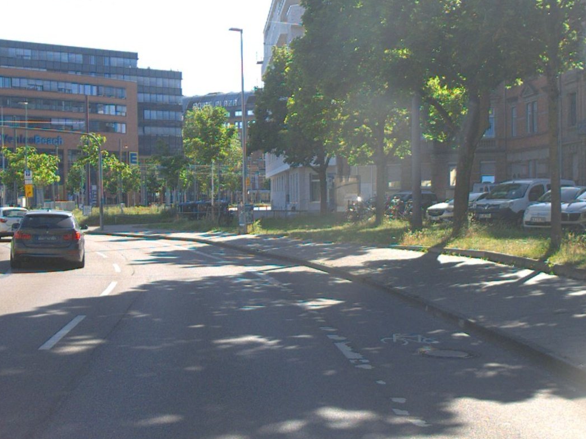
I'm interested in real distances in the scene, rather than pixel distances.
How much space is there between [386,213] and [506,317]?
94.6 ft

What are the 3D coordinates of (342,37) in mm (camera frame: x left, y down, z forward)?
(-1184, -4148, 21847)

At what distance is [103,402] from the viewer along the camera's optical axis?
6937 mm

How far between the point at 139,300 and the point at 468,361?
665 centimetres

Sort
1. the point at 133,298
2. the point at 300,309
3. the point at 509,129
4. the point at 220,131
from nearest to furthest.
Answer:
1. the point at 300,309
2. the point at 133,298
3. the point at 220,131
4. the point at 509,129

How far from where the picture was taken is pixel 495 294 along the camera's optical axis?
13.9 metres

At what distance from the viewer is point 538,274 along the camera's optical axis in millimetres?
16073

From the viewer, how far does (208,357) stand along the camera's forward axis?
29.6 feet

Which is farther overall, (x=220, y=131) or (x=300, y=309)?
(x=220, y=131)

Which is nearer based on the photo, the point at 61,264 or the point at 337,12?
the point at 337,12

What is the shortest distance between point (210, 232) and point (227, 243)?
7.86 meters

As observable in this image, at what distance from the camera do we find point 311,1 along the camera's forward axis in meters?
22.6

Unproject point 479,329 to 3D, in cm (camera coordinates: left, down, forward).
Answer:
(-227, 129, 1135)

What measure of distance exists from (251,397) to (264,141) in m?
52.2

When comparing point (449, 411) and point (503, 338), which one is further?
point (503, 338)

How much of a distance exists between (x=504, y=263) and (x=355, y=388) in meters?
11.6

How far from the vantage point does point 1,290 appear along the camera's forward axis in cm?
1578

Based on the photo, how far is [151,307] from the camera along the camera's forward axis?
13459mm

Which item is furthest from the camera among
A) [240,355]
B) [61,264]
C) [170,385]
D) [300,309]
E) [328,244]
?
[328,244]

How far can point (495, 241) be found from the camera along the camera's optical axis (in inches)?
887

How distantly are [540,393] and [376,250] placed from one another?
57.6 ft

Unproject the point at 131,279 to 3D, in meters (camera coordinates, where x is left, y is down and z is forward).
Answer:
(3.30, 1.17, 18.42)

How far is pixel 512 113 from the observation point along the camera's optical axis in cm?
6811
